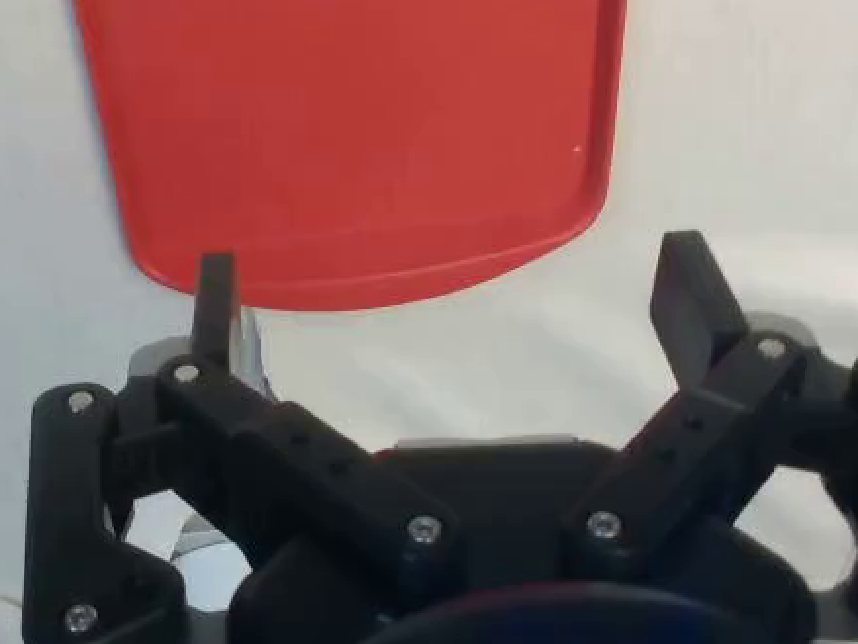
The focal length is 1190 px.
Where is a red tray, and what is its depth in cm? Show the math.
Position in the image: (365, 112)
Edge pixels: (102, 120), (612, 120)
Size in pixels = 612 − 102 = 510 px
Actual size ≈ 25.9 cm
Depth = focal length × actual size ÷ size in pixels = 1190 × 25.9 ÷ 510 = 60.4 cm
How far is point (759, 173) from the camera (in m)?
0.648
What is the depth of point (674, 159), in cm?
63.9
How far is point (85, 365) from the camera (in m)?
0.711
